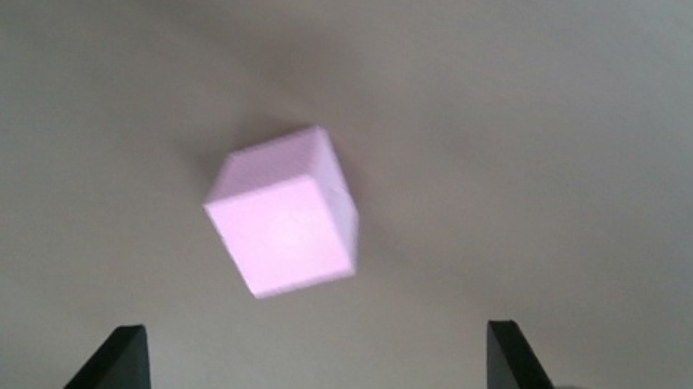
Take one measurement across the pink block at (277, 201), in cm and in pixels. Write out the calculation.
Real size ≈ 8.5 cm
Endpoints: (259, 145), (306, 286)
Size in the image = √((306 − 259)² + (286 − 145)²) = 149 px
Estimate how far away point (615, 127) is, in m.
0.332
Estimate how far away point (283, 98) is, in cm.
33.3
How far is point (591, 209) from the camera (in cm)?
35.3
